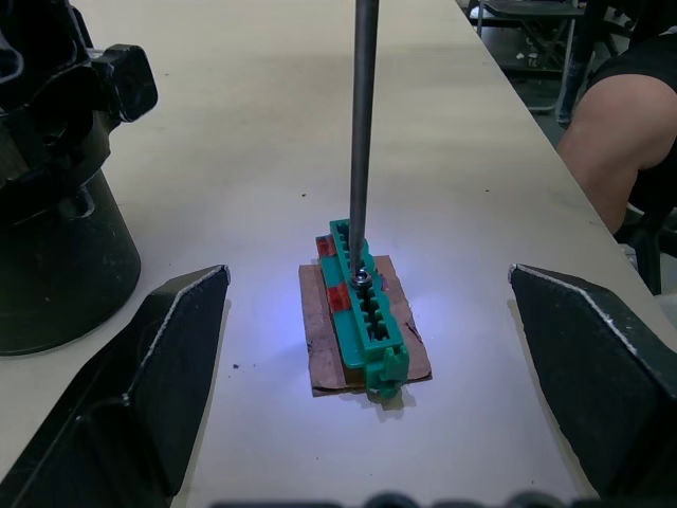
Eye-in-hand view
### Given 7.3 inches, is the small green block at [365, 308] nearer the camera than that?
Yes.

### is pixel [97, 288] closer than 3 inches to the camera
No.

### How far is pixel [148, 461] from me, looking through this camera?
2.4 inches.

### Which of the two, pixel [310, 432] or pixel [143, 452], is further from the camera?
Pixel [310, 432].

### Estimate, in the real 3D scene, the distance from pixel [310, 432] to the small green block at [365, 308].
1.1 inches.

